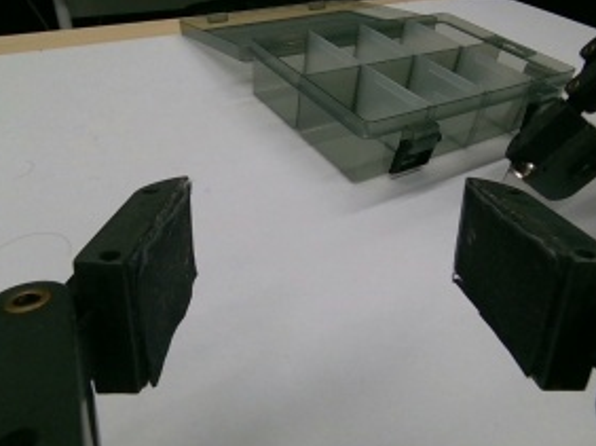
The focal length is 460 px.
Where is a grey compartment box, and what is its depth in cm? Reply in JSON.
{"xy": [398, 87], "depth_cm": 28.3}
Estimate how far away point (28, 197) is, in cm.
23.6
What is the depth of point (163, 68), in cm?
36.9
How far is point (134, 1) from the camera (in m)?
1.634
